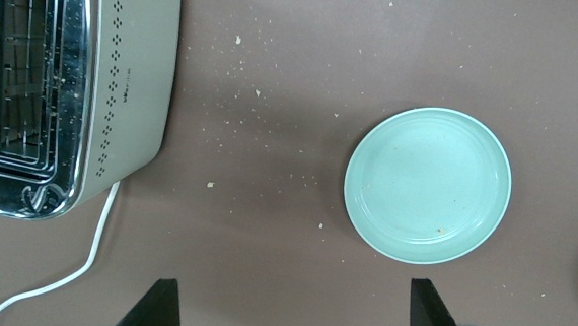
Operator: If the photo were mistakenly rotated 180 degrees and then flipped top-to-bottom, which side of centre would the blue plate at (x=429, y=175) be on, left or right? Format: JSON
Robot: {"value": "left"}
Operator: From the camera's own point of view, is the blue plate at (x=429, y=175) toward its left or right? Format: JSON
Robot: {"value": "right"}
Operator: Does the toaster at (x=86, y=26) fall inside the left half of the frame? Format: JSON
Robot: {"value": "yes"}
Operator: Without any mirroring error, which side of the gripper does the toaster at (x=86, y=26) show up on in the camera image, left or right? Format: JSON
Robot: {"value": "left"}
